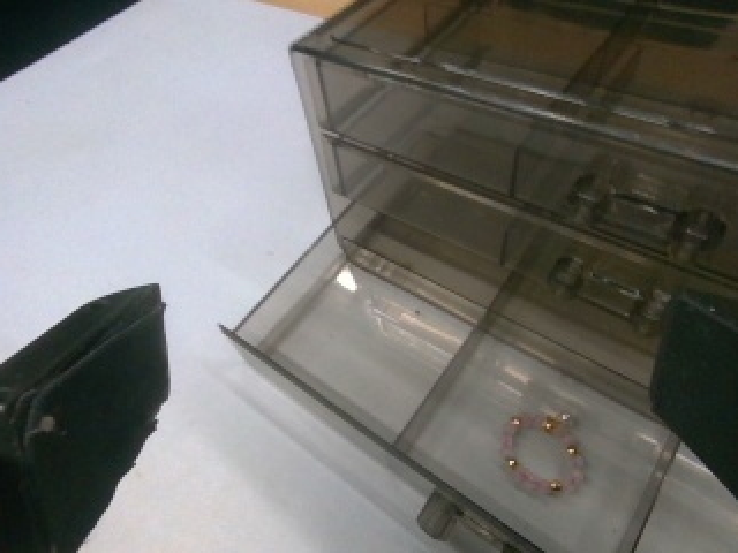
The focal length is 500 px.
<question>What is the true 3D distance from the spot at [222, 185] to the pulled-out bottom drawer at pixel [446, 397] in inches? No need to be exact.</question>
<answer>Straight line: 7 inches.</answer>
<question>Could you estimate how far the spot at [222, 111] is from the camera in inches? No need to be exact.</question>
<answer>13 inches from the camera.</answer>
